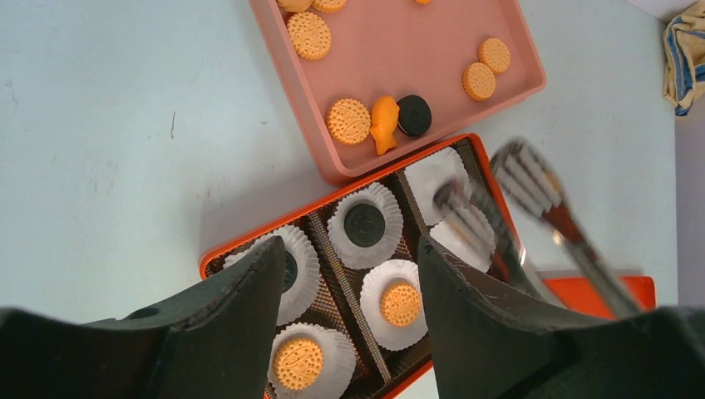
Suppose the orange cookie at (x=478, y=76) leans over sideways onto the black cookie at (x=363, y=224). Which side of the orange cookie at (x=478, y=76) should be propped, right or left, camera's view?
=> Left.
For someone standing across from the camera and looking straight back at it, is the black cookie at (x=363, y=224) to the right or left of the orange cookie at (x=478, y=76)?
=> Right.
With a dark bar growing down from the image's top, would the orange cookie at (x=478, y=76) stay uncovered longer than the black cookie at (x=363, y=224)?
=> No.
